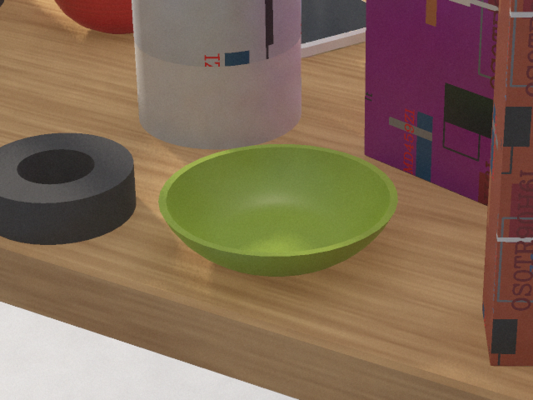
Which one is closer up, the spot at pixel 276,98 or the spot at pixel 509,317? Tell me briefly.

That would be the spot at pixel 509,317.

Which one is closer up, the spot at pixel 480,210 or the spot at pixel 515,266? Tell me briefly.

the spot at pixel 515,266

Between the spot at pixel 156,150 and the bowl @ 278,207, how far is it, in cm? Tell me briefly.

~8.4 centimeters

